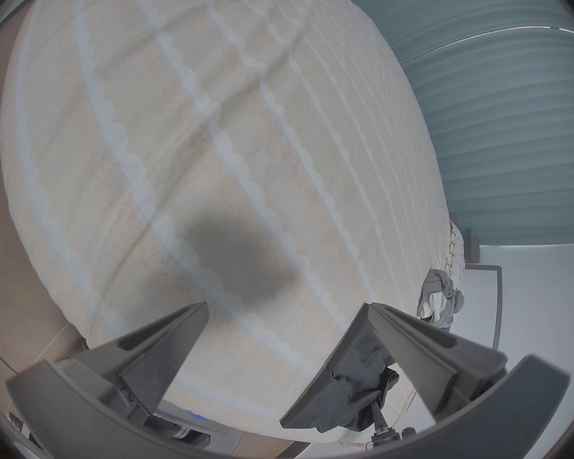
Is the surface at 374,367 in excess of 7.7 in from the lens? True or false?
true
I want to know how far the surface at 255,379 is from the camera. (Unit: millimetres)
~147 mm
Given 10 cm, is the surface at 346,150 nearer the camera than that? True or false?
false
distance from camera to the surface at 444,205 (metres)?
~0.870 m
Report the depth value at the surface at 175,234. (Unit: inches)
~4.5 in
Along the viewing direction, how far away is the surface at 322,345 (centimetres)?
~20.4 cm
